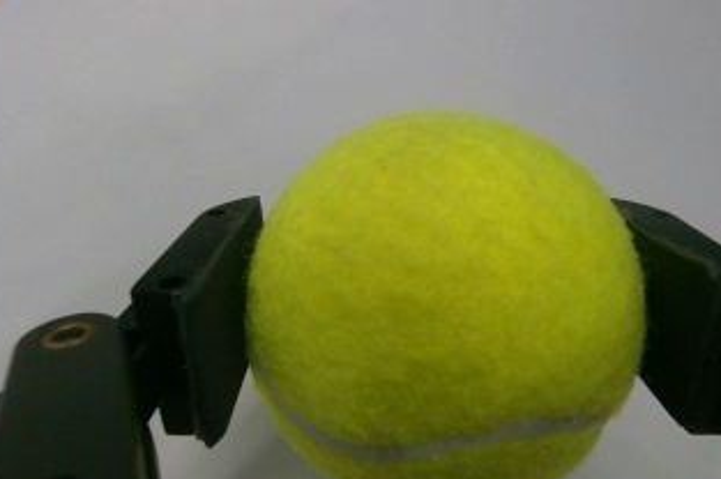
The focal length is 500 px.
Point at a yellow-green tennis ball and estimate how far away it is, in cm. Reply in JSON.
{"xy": [448, 277], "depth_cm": 7.1}
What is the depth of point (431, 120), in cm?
8.4
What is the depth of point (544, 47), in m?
0.207
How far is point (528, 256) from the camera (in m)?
0.072
